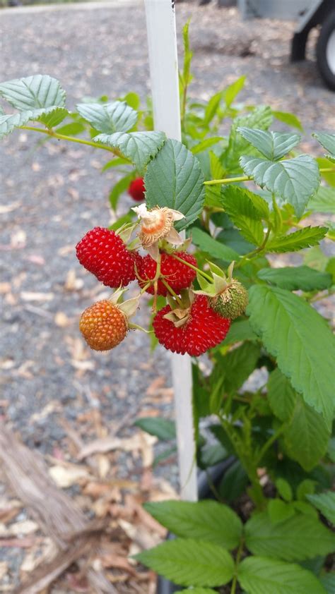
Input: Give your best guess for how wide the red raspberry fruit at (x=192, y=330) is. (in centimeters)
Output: 2.4 cm
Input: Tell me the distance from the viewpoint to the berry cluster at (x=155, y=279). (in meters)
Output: 0.262 m
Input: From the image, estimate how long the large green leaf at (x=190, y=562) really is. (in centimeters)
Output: 4.4 cm
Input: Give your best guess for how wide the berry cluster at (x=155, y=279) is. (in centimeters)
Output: 5.5 cm
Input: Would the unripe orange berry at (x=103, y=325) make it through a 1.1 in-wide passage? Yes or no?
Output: Yes
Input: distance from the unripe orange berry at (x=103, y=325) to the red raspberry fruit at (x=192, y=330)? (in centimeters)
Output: 2.8 cm
